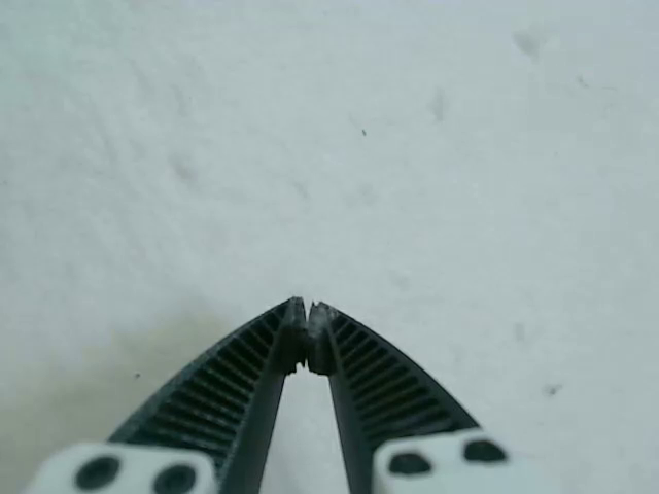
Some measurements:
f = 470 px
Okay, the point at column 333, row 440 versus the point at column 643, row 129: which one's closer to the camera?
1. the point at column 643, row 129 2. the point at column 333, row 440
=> 2.
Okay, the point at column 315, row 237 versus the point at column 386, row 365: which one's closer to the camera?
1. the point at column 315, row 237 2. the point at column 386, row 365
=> 2.
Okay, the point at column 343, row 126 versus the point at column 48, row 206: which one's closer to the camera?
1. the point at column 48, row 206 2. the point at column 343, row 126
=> 1.
